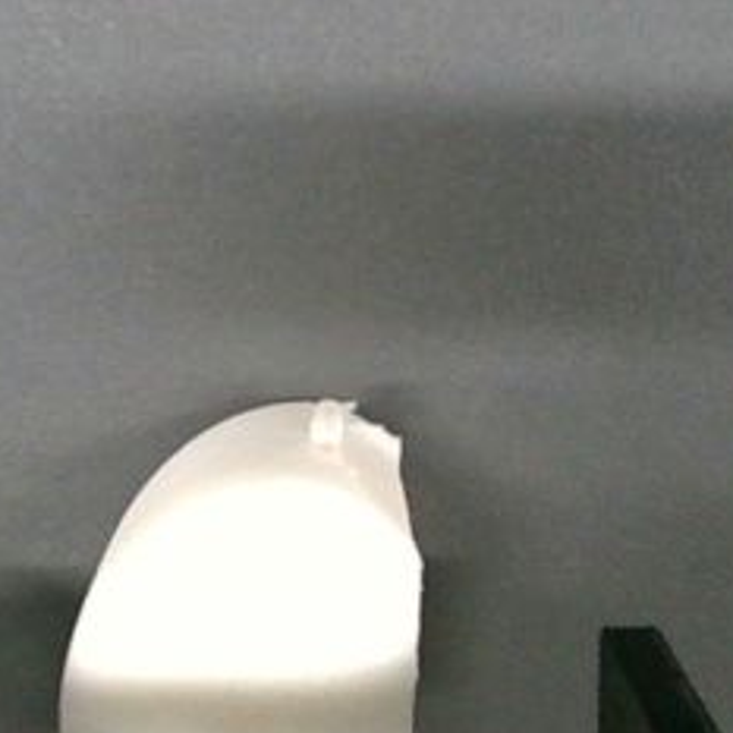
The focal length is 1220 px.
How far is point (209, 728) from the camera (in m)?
0.14
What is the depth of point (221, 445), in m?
0.15
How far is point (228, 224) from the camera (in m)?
0.16
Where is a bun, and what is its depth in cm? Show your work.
Pixel: (250, 728)
Opposite edges: (65, 666), (417, 686)
Span in pixels = √((417 − 65)² + (686 − 666)²) = 353 px
True span ≈ 4.1 cm
Depth = focal length × true span ÷ span in pixels = 1220 × 4.1 ÷ 353 = 14.2 cm
